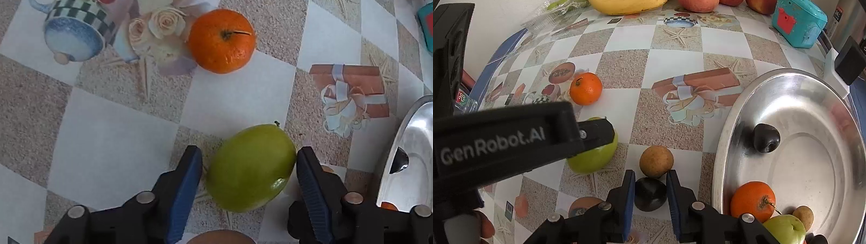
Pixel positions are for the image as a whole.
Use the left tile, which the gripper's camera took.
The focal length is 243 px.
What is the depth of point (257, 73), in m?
0.155
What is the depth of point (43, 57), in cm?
10.2
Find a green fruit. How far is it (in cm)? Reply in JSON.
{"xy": [251, 167], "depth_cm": 10.7}
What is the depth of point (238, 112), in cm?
14.5
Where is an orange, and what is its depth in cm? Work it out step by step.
Location: (222, 40)
Edges: (190, 28), (252, 53)
Size in pixels = √((252 - 190)² + (53 - 28)²) = 67 px
Physical size ≈ 3.6 cm
Depth = focal length × physical size / size in pixels = 243 × 3.6 / 67 = 13.1 cm
